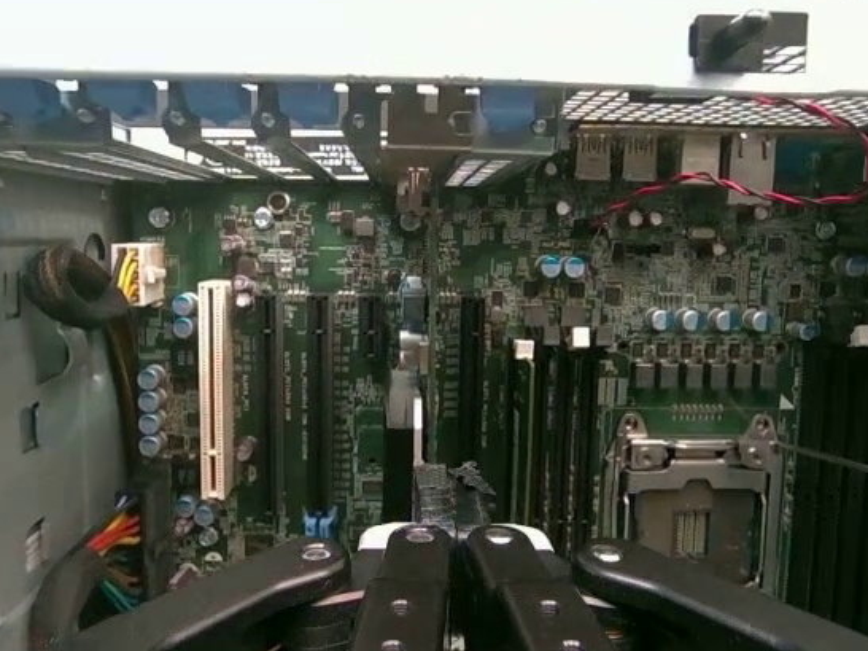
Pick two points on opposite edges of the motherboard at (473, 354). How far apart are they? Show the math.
Physical span ≈ 27.4 cm
Opposite edges: (140, 341), (804, 367)
Apparent span = √((804 − 140)² + (367 − 341)²) = 665 px
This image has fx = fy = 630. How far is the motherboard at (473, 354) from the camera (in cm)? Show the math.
Depth = focal length × physical span / apparent span = 630 × 27.4 / 665 = 26.0 cm
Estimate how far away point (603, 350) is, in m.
0.24
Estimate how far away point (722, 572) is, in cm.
26.4
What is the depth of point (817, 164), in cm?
24.8
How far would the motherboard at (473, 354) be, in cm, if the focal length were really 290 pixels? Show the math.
Depth = focal length × physical span / apparent span = 290 × 27.4 / 665 = 11.9 cm
